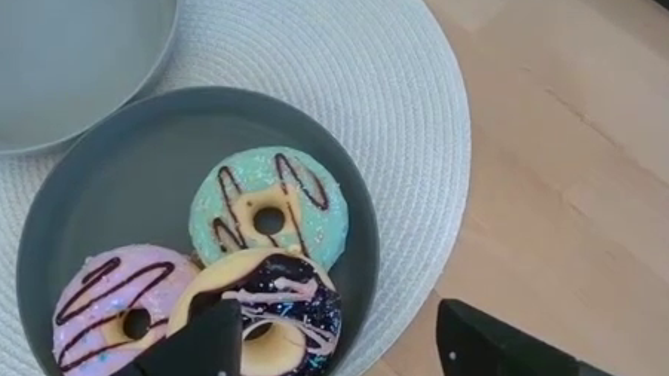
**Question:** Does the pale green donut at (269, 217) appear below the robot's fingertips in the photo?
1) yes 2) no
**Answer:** 2)

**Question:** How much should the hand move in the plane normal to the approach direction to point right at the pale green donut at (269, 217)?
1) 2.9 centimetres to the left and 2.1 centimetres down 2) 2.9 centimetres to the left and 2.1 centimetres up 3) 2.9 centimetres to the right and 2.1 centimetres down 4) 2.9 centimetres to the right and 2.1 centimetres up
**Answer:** 1)

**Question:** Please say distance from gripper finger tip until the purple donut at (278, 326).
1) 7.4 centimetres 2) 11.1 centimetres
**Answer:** 2)

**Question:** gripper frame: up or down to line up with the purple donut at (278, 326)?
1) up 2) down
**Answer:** 2)

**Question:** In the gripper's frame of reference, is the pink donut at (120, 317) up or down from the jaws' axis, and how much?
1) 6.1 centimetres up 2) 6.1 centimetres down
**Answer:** 2)

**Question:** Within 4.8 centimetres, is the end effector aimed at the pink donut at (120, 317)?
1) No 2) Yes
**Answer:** 1)

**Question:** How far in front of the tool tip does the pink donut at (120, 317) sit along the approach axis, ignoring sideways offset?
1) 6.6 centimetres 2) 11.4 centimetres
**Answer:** 2)

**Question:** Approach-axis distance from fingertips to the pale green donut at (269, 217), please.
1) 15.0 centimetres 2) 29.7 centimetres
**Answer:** 1)

